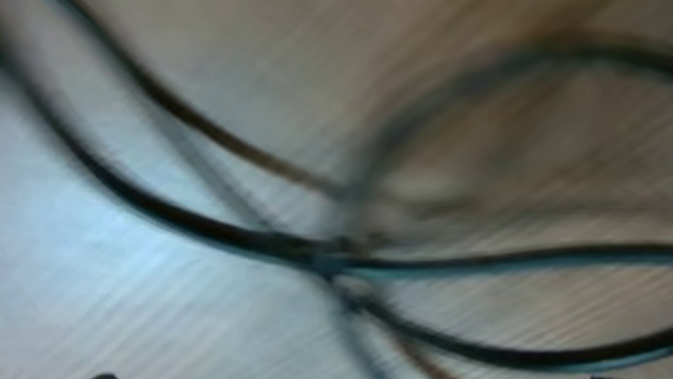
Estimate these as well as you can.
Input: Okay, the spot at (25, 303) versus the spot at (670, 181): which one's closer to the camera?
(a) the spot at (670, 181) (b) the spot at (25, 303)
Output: a
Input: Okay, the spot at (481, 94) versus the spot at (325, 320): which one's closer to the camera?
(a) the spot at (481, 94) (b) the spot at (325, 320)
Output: a
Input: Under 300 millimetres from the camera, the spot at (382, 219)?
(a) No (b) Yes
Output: b
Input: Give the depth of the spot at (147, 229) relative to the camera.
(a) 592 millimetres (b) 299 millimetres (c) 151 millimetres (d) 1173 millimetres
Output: c
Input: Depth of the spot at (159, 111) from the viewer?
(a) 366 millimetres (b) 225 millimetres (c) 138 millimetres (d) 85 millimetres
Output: c
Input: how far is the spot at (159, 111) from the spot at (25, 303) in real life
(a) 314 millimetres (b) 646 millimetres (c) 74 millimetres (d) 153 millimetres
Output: c
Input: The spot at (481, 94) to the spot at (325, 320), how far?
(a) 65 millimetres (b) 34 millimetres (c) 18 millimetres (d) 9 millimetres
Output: a
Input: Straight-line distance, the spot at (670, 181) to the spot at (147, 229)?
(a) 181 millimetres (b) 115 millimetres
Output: b
